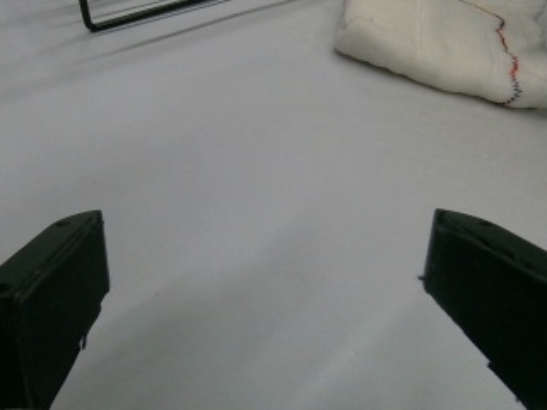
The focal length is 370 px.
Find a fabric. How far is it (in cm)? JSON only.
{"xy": [464, 45], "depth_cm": 23.3}
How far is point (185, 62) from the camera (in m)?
0.22
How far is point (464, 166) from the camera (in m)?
0.19
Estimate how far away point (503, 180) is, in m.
0.19
